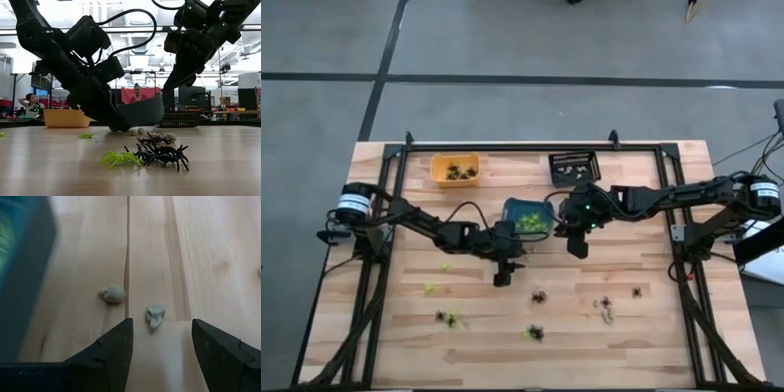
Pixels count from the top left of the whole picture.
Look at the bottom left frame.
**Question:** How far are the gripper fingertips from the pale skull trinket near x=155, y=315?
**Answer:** Around 0.011 m.

